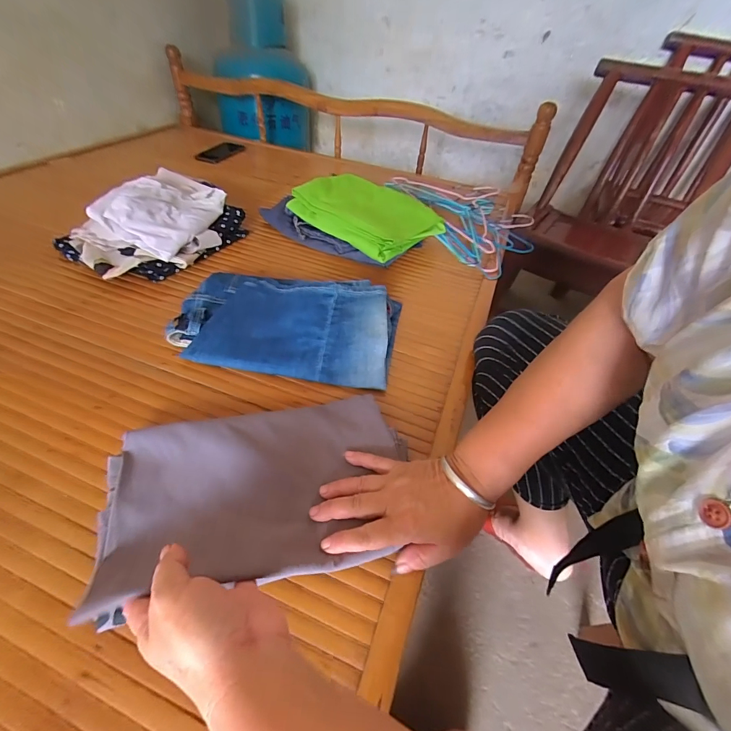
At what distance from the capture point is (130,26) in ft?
3.34

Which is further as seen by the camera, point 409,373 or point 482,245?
point 482,245

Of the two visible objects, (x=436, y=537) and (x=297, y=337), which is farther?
(x=297, y=337)

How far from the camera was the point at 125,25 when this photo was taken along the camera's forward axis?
100.6 centimetres

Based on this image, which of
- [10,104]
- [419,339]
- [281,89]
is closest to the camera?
[419,339]

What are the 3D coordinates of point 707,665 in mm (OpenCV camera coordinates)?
(146, 128, 154)

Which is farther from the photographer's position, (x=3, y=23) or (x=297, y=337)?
(x=3, y=23)

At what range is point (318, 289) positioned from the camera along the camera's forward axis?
1.810 feet

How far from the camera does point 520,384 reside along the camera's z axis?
327 millimetres

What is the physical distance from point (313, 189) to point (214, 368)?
461 millimetres

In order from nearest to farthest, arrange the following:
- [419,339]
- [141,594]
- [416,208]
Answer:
1. [141,594]
2. [419,339]
3. [416,208]

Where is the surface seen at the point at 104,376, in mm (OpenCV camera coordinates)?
(-332, 13, 462)

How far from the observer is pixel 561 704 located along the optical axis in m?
0.52

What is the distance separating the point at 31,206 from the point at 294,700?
3.261 ft

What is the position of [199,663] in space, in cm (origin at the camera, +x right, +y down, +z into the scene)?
(-8.6, 15.4, 18.9)

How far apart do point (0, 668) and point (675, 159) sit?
1684 mm

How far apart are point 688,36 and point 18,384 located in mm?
1742

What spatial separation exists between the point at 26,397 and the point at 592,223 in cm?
127.1

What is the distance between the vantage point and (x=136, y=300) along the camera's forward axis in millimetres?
571

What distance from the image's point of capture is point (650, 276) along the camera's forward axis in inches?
9.58

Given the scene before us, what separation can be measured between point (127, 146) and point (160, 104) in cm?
31.3

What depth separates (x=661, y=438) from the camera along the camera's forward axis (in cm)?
19.6

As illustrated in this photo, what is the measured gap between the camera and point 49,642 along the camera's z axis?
11.10 inches
